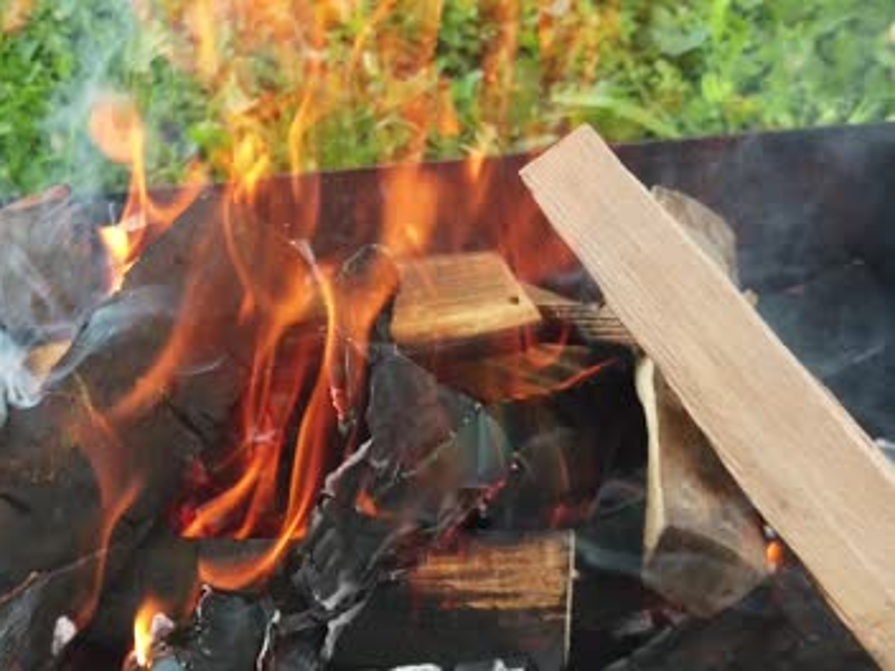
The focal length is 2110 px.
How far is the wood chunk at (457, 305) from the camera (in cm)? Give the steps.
Edges: (391, 330), (534, 302)
Physical size ≈ 8.0 cm
Apparent size = √((534 - 391)² + (330 - 302)²) = 146 px
Distance from the camera = focal length × physical size / apparent size = 2110 × 8.0 / 146 = 115.6 cm
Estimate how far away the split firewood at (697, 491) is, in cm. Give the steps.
Edges: (635, 371), (772, 571)
Physical size ≈ 11.9 cm
Apparent size = √((772 - 635)² + (571 - 371)²) = 242 px
Distance from the camera = focal length × physical size / apparent size = 2110 × 11.9 / 242 = 103.8 cm
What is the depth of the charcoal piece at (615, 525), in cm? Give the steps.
Edges: (618, 477), (611, 573)
Physical size ≈ 5.0 cm
Apparent size = √((618 - 611)² + (573 - 477)²) = 96 px
Distance from the camera = focal length × physical size / apparent size = 2110 × 5.0 / 96 = 109.9 cm
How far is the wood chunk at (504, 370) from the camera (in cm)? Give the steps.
Edges: (442, 380), (610, 361)
Physical size ≈ 9.2 cm
Apparent size = √((610 - 442)² + (380 - 361)²) = 169 px
Distance from the camera = focal length × physical size / apparent size = 2110 × 9.2 / 169 = 114.9 cm
